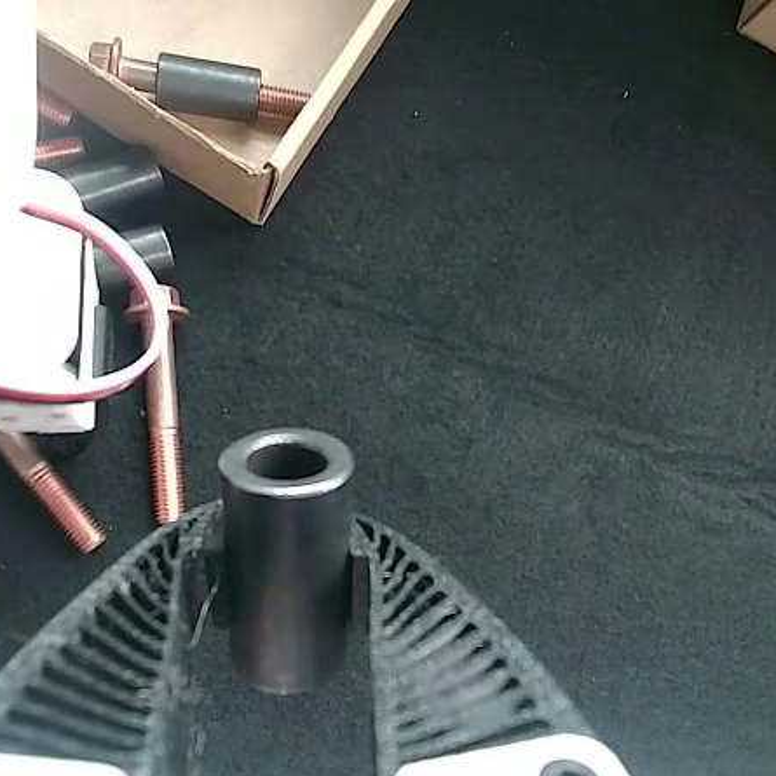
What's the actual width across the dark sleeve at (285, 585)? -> 0.8 inches
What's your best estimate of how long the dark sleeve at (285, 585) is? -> 1.7 inches
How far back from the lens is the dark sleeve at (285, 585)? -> 4.7 inches
